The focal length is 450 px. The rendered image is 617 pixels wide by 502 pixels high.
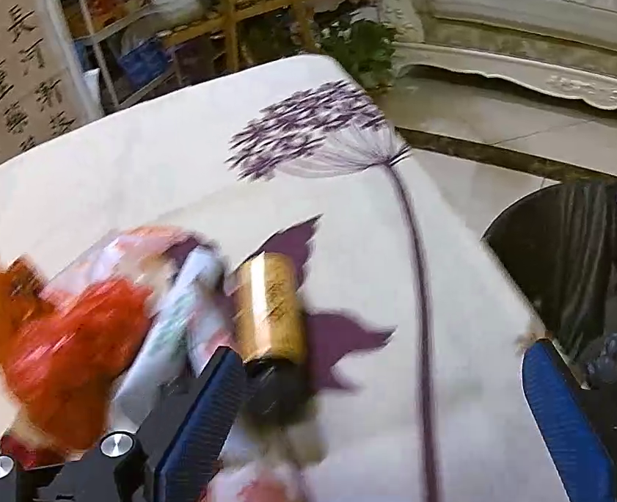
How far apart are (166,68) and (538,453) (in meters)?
1.52

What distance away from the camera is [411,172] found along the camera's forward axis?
0.24 meters

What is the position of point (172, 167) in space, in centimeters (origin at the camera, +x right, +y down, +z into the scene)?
(-9.6, -5.7, 30.1)

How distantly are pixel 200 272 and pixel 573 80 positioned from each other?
57.74 inches

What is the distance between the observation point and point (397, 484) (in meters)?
0.14

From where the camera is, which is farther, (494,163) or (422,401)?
(494,163)

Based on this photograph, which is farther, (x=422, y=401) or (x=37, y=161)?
(x=37, y=161)

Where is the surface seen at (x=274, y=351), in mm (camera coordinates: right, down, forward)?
(-13, 36, 160)

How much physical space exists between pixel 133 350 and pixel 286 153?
159 mm

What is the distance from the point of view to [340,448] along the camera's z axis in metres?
0.15

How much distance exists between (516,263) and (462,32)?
1.30 metres

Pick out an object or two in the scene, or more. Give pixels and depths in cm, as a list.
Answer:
- counter [98,185]: 30.9 cm
- gold can [271,317]: 17.1 cm
- sofa [597,1]: 98.9 cm

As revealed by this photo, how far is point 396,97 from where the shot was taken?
1.54 metres

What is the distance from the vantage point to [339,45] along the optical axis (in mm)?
1331

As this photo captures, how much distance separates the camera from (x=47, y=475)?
0.07 m

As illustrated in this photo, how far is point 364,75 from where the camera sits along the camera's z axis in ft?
4.35

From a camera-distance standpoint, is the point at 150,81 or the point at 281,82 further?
the point at 150,81

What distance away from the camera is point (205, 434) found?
0.310 feet
